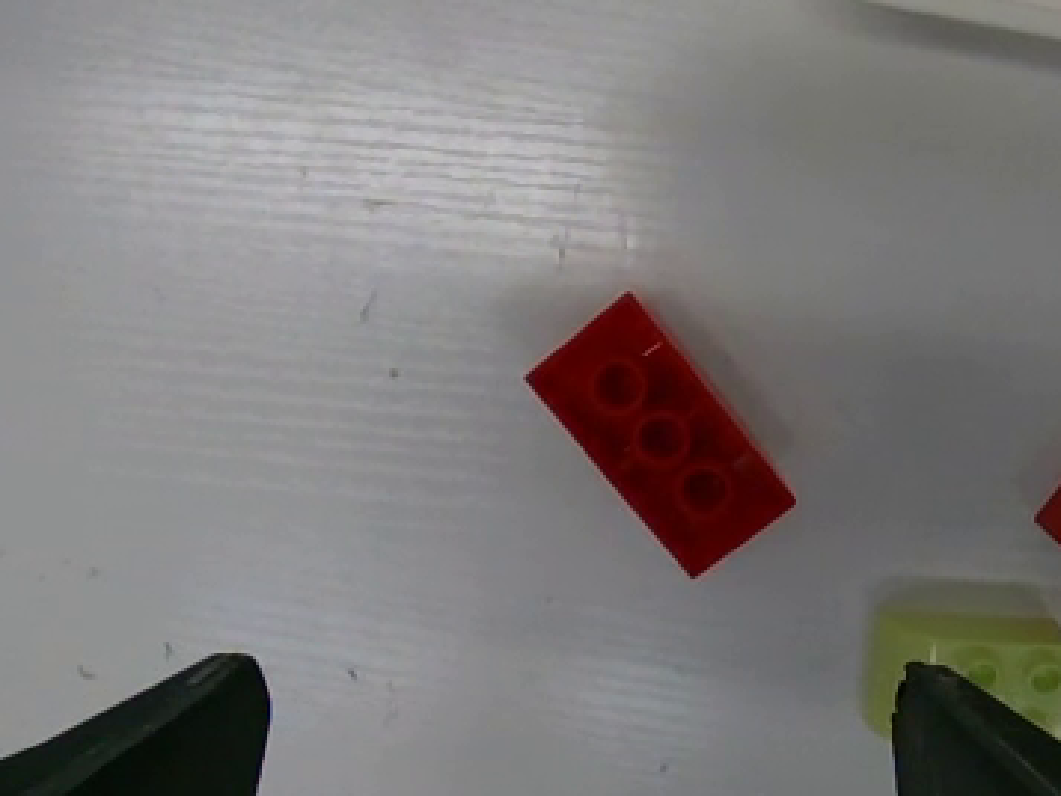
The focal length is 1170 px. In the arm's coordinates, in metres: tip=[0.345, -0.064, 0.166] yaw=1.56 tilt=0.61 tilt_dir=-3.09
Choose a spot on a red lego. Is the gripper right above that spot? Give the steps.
Red lego: at (622, 390)
Where the gripper would land: (605, 479)
Error right in the image ≈ 0.004 m
Error up in the image ≈ 0.021 m
Image right, in the arm's axes = (cos(yaw), sin(yaw)) = (cos(1.56), sin(1.56)) = (0.011, 1.000)
Image up, in the arm's axes = (-sin(yaw), cos(yaw)) = (-1.000, 0.011)
Move = error right * image right + error up * image up = 0.004 * (0.011, 1.000) + 0.021 * (-1.000, 0.011) = (-0.021, 0.004) m
Goal = tip + move = (0.345, -0.064) + (-0.021, 0.004) = (0.324, -0.060) m
Distance to move = sqrt((-0.021)^2 + 0.004^2) = 0.021 m
Lined up (within 0.02 m)? 0.021 >= 0.02, so no
